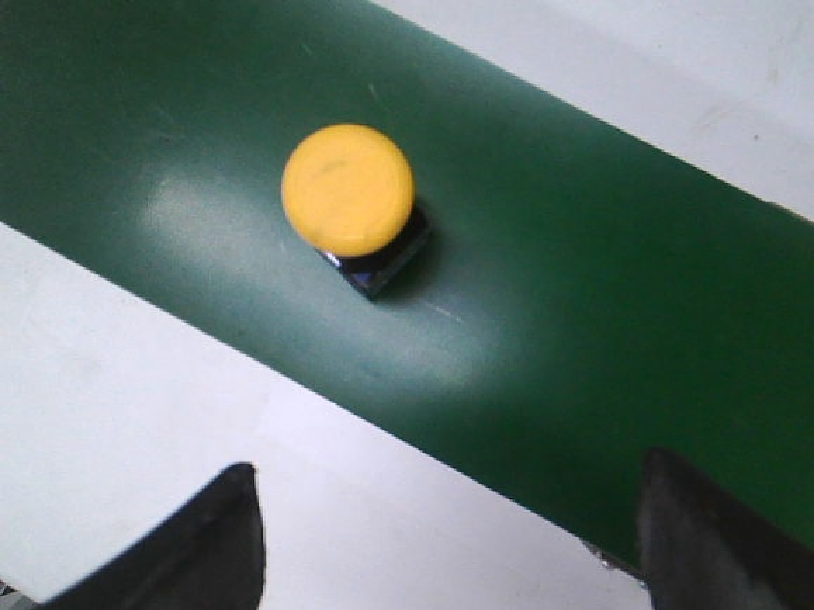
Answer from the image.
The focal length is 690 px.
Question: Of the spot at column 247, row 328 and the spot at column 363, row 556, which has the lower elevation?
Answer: the spot at column 363, row 556

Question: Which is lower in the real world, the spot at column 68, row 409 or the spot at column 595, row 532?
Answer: the spot at column 68, row 409

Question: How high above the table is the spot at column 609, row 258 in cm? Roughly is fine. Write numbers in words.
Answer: seven centimetres

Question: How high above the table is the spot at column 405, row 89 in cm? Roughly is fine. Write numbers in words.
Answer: seven centimetres

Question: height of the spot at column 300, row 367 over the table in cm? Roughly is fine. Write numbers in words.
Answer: seven centimetres

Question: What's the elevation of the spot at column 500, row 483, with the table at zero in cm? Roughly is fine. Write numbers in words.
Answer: seven centimetres

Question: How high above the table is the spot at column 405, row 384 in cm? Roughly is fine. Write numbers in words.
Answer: seven centimetres

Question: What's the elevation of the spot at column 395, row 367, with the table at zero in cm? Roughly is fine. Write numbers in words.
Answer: seven centimetres

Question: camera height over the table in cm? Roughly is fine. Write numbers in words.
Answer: thirty-four centimetres

